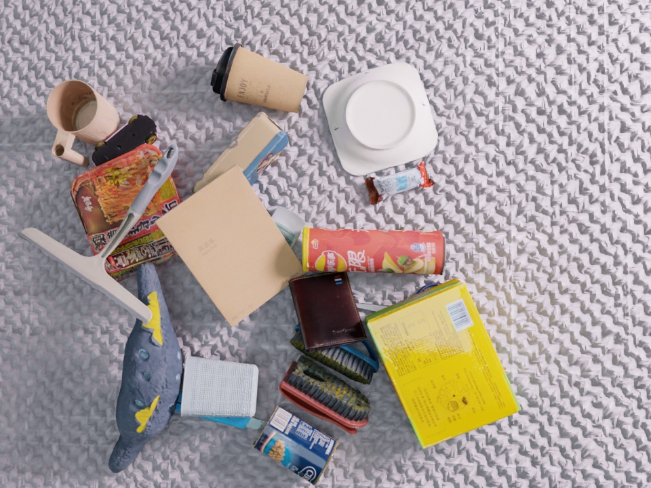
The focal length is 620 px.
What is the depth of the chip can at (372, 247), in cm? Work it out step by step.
Edges: (301, 248), (444, 253)
Actual size parallel to the image plane ≈ 22.2 cm
Size in pixels = √((444 - 301)² + (253 - 248)²) = 143 px
Depth = focal length · actual size / size in pixels = 620 · 22.2 / 143 = 96.3 cm
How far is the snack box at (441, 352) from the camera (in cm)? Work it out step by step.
Edges: (412, 295), (470, 431)
Actual size parallel to the image plane ≈ 22.2 cm
Size in pixels = √((470 - 412)² + (431 - 295)²) = 148 px
Depth = focal length · actual size / size in pixels = 620 · 22.2 / 148 = 93.0 cm
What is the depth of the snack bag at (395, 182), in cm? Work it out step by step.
Edges: (367, 191), (427, 172)
Actual size parallel to the image plane ≈ 9.9 cm
Size in pixels = √((427 - 367)² + (191 - 172)²) = 63 px
Depth = focal length · actual size / size in pixels = 620 · 9.9 / 63 = 97.4 cm
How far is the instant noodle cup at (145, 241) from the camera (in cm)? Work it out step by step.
Edges: (111, 160), (158, 263)
Actual size parallel to the image plane ≈ 18.2 cm
Size in pixels = √((158 - 111)² + (263 - 160)²) = 113 px
Depth = focal length · actual size / size in pixels = 620 · 18.2 / 113 = 99.9 cm
